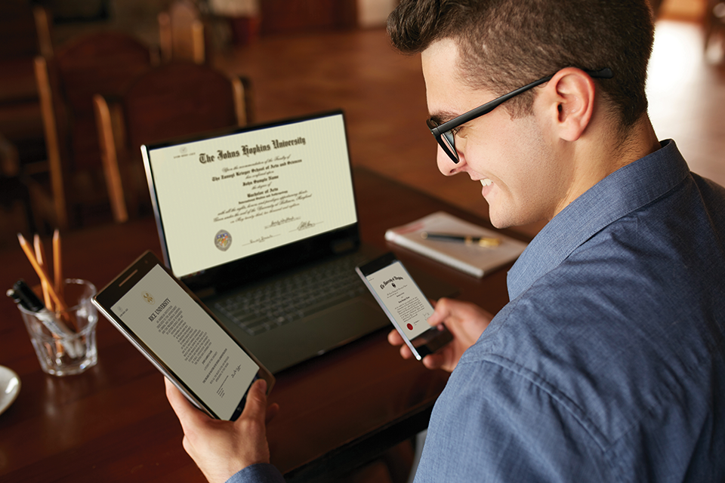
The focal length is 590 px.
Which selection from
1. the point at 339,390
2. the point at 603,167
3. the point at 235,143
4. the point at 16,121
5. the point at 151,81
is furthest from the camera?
the point at 16,121

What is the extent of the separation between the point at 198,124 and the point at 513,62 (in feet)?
4.55

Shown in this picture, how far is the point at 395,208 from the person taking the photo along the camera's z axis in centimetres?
144

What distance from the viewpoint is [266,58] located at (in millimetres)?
7066

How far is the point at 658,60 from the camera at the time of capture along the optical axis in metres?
6.46

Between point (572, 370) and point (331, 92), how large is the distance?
17.2 feet

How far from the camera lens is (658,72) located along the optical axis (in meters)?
6.01

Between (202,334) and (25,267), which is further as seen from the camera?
(25,267)

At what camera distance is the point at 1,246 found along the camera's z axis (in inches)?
91.7

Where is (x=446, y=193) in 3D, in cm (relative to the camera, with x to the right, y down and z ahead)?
(47, -27, 332)

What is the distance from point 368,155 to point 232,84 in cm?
216

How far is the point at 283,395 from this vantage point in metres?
0.84

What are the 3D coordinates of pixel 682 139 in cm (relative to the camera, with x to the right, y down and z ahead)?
(226, -72, 416)

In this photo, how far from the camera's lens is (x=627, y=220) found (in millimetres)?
638

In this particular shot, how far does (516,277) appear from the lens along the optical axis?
0.77 metres

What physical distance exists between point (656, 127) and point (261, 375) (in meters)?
4.45

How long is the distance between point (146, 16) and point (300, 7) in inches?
133

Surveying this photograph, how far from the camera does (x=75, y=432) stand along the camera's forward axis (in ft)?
2.52

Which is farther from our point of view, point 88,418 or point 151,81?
point 151,81

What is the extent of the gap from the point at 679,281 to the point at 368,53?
7.00 m

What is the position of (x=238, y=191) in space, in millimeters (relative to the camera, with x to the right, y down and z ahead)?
(-227, -92, 1076)

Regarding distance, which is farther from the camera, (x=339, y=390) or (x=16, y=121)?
(x=16, y=121)

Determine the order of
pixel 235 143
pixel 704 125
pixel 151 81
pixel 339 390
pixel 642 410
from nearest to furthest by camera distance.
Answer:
pixel 642 410
pixel 339 390
pixel 235 143
pixel 151 81
pixel 704 125
